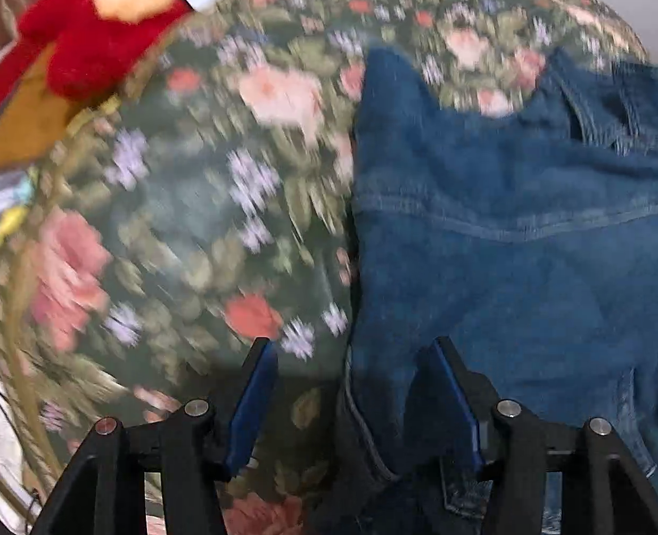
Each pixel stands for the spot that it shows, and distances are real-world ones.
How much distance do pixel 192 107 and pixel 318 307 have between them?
116 millimetres

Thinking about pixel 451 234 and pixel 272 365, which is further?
pixel 451 234

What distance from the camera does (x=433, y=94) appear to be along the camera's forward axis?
222mm

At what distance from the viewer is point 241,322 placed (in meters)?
0.13

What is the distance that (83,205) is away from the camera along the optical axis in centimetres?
11.6

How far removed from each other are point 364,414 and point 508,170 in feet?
0.53

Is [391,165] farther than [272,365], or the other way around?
[391,165]

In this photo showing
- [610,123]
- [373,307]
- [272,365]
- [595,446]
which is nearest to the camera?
[595,446]

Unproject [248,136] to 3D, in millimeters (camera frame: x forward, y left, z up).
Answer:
(146, 40, 63)

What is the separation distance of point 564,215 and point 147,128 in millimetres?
235

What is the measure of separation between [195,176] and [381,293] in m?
0.10

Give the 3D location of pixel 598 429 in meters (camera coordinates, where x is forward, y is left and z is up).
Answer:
(0.053, -0.067, -0.042)

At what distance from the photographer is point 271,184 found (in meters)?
0.15

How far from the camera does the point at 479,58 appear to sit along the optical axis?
233 millimetres

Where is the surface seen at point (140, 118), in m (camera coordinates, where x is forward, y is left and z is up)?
(0.132, 0.096, 0.074)

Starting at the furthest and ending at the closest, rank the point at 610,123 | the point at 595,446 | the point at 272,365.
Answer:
the point at 610,123, the point at 272,365, the point at 595,446

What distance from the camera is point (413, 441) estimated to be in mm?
116

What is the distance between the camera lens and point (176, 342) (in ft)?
0.39

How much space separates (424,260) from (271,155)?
0.09m

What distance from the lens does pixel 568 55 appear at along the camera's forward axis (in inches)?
7.29

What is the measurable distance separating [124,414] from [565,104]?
34.7cm

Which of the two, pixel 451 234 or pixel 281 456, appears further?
pixel 451 234

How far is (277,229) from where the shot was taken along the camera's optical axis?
144mm
